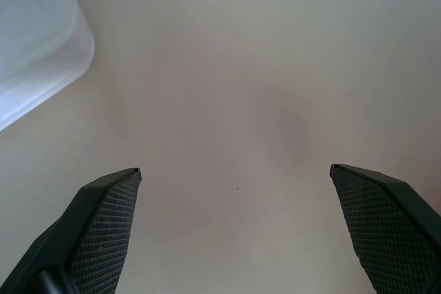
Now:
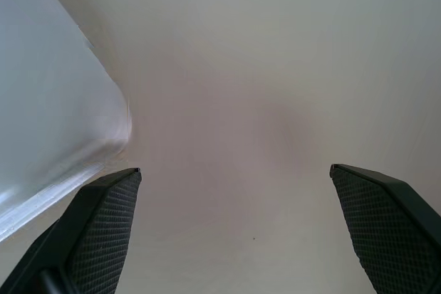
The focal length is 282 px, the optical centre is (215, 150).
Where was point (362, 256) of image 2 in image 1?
on the gripper
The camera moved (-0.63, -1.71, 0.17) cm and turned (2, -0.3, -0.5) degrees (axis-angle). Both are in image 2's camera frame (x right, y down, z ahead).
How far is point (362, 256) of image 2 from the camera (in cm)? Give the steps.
Same point in image 1: it moves with the camera, so can't triangulate
Depth by eye ≈ 8.2 cm
